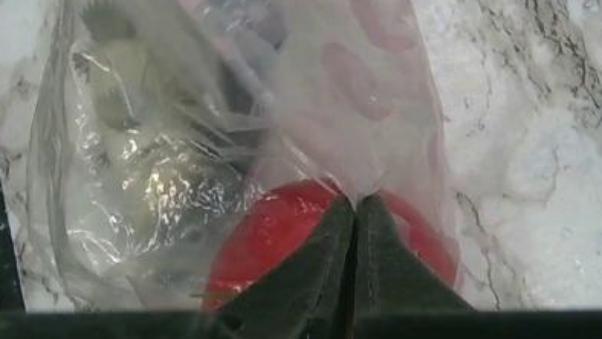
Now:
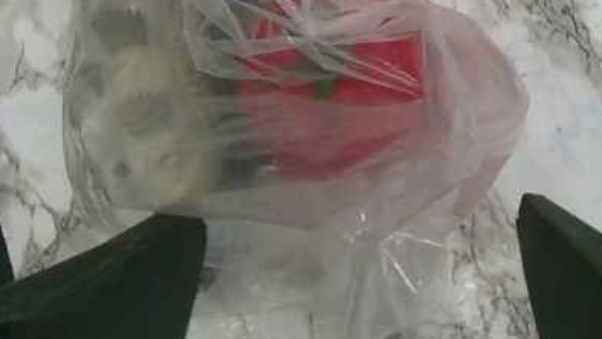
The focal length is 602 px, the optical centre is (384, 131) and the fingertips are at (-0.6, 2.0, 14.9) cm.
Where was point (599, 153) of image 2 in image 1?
out of view
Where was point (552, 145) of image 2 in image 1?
[598, 247]
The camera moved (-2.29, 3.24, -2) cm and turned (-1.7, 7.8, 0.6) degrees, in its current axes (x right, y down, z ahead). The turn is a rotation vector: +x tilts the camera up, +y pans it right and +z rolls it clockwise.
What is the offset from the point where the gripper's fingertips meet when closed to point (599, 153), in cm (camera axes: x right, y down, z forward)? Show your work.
Same point in image 1: out of view, so can't triangulate
Estimated depth: about 27.3 cm
Right of the camera = (x - centre x) * depth / focal length = (599 - 384) * 27.3 / 602 = 9.8 cm
Down from the camera = (y - centre y) * depth / focal length = (153 - 131) * 27.3 / 602 = 1.0 cm
From the fingertips = (right, down, depth) - fingertips = (9.8, 1.0, 27.3) - (-0.6, 2.0, 14.9) = (10.4, -1.0, 12.4) cm
Between the fingers? no
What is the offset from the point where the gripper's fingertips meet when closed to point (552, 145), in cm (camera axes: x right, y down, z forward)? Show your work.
Same point in image 1: (598, 247)
Lens distortion: small
With the camera's turn undone = (598, 247) rotated by (1.7, -7.8, -0.6) degrees = (510, 223)
Parallax in y = 223 - 145 = 78 px
Pixels from centre = 223 - 131 = 92 px
Depth = (focal length * move down - pixels from centre * move ahead) / parallax = (602 * 3.24 - 92 * (-2)) / 78 = (1950.48 - (-184)) / 78 = 2134.48 / 78 = 27.4 cm
Right of the camera = (x - centre x) * depth / focal length = (552 - 384) * 27.4 / 602 = 7.6 cm
Down from the camera = (y - centre y) * depth / focal length = (145 - 131) * 27.4 / 602 = 0.6 cm
From the fingertips = (right, down, depth) - fingertips = (7.6, 0.6, 27.4) - (-0.6, 2.0, 14.9) = (8.2, -1.4, 12.5) cm
Between the fingers? no
